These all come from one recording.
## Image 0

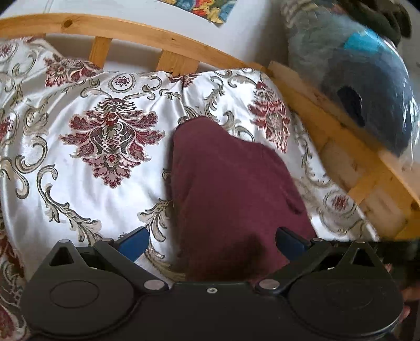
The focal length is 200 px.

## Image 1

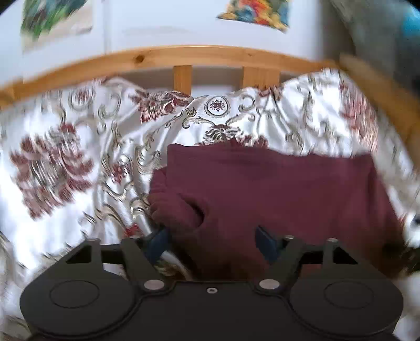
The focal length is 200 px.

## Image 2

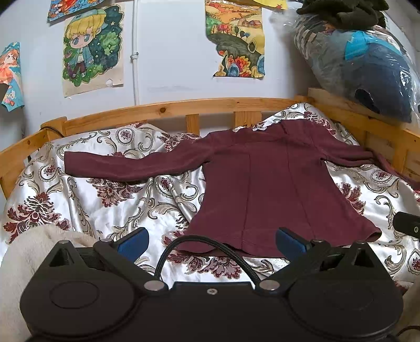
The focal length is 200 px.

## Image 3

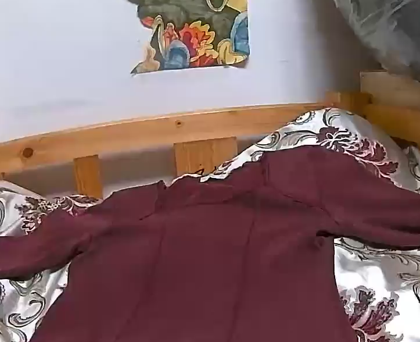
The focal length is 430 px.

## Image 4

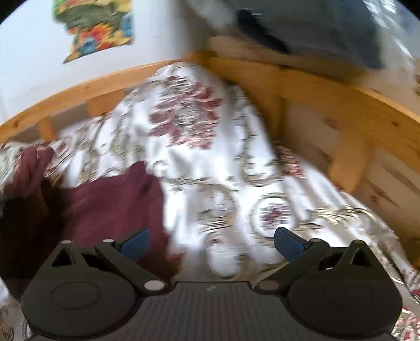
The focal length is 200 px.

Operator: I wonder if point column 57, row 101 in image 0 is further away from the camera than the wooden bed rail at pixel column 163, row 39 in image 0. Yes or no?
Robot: no
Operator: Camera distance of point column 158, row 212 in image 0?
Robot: 23.7 cm
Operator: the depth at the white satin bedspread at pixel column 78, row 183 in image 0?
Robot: 20.6 cm
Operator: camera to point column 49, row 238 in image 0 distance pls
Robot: 14.3 cm
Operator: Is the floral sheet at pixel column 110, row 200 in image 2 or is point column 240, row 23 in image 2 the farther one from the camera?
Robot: point column 240, row 23 in image 2
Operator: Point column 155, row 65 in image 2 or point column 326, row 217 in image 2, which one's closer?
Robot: point column 326, row 217 in image 2
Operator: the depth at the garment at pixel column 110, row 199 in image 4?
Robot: 28.3 cm
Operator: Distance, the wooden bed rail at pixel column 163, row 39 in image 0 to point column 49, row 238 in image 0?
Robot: 49.5 cm
